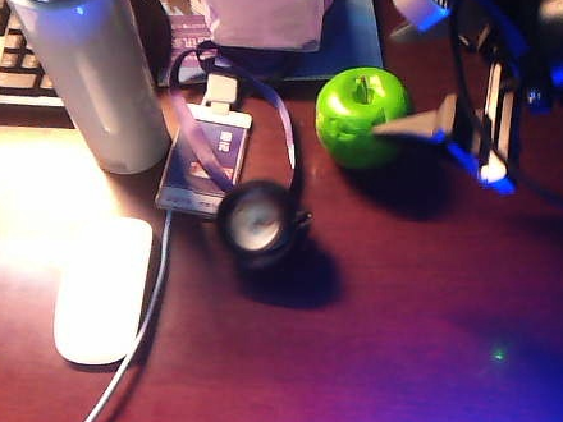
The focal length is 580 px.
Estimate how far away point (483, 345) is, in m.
0.43
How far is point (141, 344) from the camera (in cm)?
41.6
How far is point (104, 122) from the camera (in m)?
0.42
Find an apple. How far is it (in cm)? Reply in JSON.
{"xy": [364, 97], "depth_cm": 45.3}
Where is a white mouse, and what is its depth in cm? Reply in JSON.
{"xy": [97, 317], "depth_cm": 41.4}
